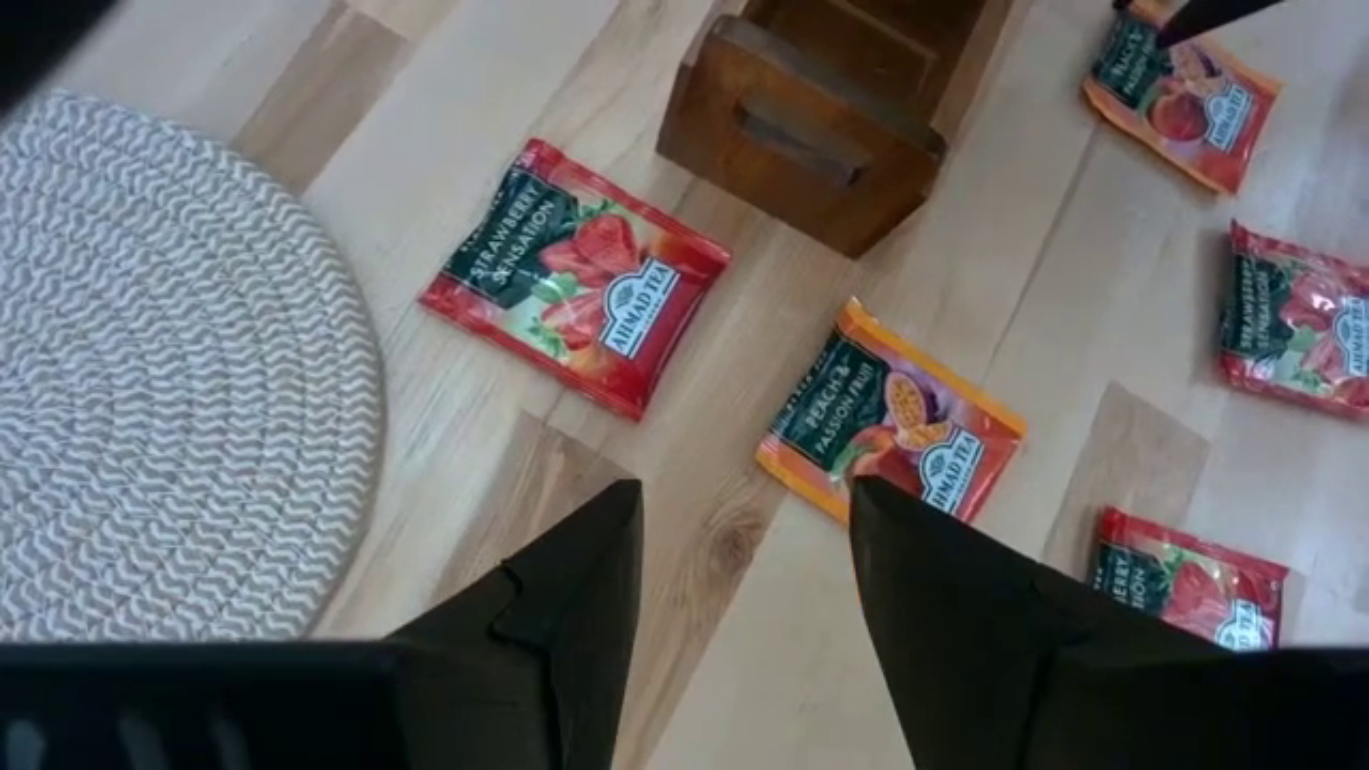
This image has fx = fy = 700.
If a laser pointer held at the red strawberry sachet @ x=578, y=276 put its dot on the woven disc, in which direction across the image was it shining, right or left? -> left
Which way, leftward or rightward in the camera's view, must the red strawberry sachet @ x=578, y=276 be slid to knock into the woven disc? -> leftward
